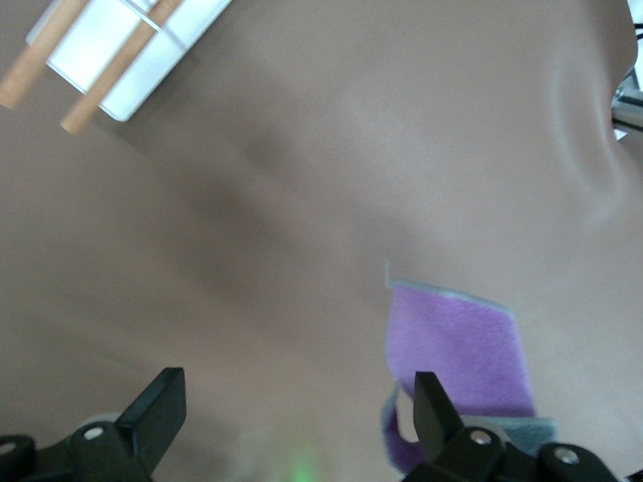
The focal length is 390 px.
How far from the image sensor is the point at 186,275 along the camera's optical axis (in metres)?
0.551

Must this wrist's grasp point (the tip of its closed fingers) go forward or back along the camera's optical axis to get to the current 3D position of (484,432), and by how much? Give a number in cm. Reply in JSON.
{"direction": "back", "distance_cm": 6.0}

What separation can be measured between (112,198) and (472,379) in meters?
0.446

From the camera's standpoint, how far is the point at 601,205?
0.620 metres

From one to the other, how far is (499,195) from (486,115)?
0.127 meters

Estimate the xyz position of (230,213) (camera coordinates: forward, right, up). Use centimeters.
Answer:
(51.4, -12.4, 4.2)

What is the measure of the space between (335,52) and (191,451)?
751 mm

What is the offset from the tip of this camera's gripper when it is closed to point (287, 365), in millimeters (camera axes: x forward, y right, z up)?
(515, -54, -147)

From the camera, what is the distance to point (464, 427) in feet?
0.367

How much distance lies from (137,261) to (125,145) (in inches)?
6.34

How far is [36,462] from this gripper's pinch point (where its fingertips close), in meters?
0.091

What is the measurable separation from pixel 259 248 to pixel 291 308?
0.405 ft

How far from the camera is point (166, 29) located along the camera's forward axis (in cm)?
38.8

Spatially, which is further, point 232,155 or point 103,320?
point 103,320

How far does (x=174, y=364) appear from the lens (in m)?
0.632

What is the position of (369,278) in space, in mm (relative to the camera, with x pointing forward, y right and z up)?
(613, 70, -52)

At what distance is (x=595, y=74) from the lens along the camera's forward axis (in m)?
0.503

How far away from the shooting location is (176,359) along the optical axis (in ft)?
2.061

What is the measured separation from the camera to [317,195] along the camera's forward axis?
523 millimetres

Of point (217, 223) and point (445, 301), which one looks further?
point (217, 223)

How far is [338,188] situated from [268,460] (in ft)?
2.046

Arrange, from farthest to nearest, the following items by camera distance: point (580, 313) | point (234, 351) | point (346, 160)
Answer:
point (580, 313), point (234, 351), point (346, 160)

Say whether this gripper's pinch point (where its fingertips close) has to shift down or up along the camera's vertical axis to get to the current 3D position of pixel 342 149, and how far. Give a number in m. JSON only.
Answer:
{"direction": "up", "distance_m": 0.185}

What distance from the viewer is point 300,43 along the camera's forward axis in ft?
1.396

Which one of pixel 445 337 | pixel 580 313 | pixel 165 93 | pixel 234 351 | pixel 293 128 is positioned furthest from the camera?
pixel 580 313

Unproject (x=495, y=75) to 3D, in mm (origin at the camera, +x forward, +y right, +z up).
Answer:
(482, 213, 211)
